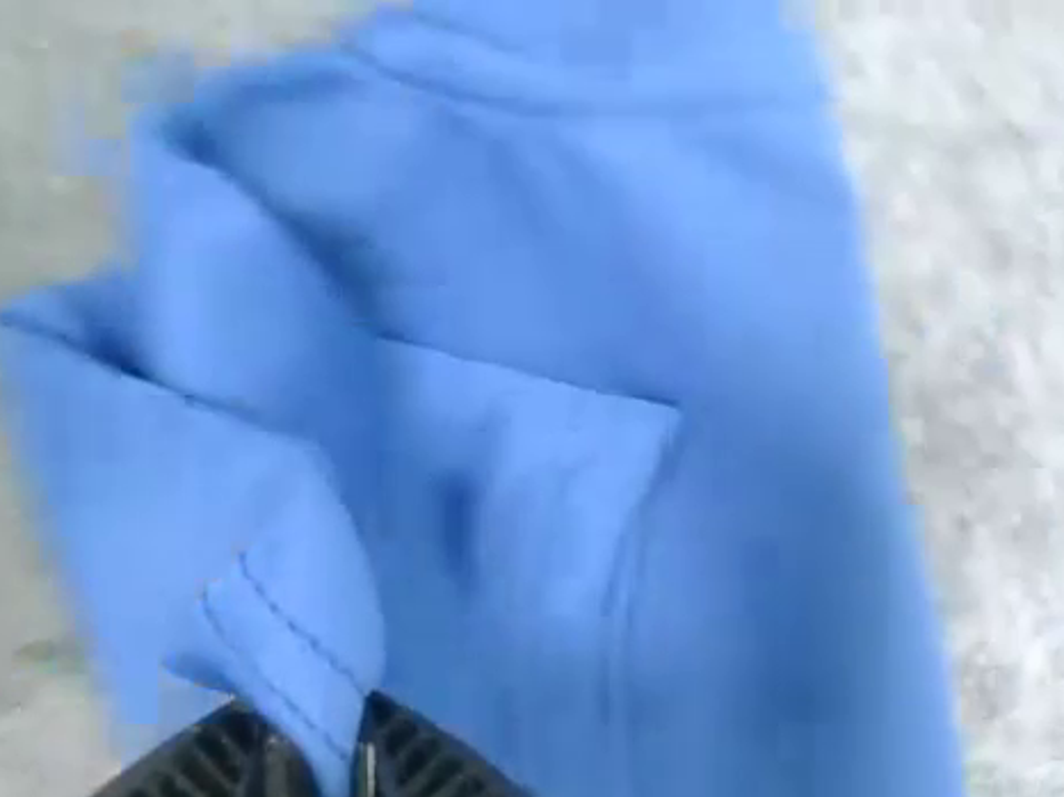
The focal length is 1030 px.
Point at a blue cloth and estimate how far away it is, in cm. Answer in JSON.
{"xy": [471, 403], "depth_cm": 15.3}
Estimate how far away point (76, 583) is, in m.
0.15
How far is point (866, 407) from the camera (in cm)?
15.9
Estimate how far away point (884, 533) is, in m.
0.16
